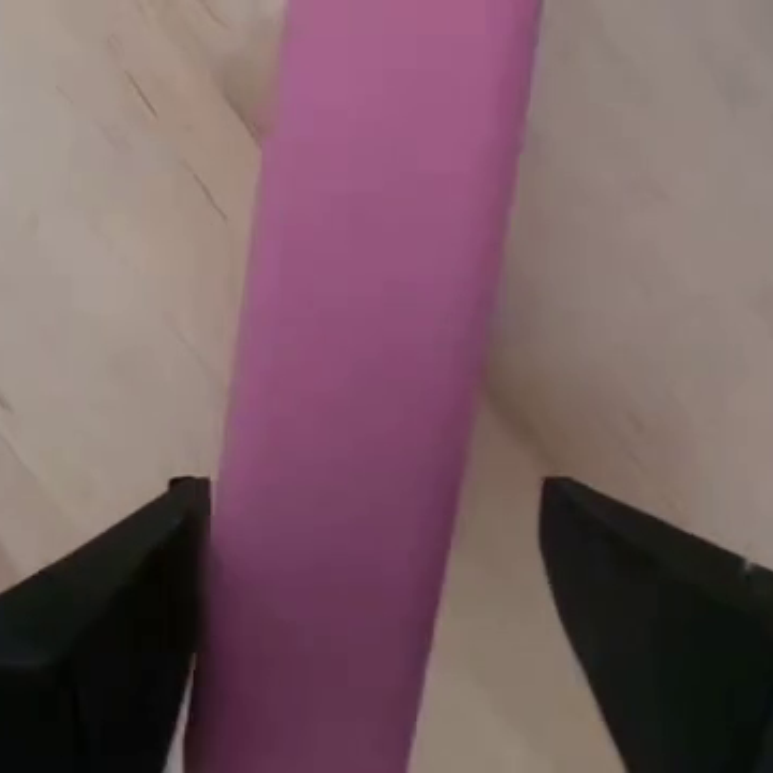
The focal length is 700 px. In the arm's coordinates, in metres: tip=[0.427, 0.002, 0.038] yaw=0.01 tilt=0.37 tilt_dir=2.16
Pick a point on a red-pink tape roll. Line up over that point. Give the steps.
Red-pink tape roll: at (402, 95)
Going straight down, the gripper lands at: (383, 514)
Gap right in the image ≈ 0.006 m
Gap up in the image ≈ 0.056 m
Image right, in the arm's axes = (cos(yaw), sin(yaw)) = (cos(0.01), sin(0.01)) = (1.000, 0.010)
Image up, in the arm's axes = (-sin(yaw), cos(yaw)) = (-0.010, 1.000)
Move = gap right * image right + gap up * image up = 0.006 * (1.000, 0.010) + 0.056 * (-0.010, 1.000) = (0.005, 0.056) m
Goal = tip + move = (0.427, 0.002) + (0.005, 0.056) = (0.432, 0.058) m
Distance to move = sqrt(0.005^2 + 0.056^2) = 0.056 m
Lined up before moving (within 0.02 m)? 0.056 >= 0.02, so no
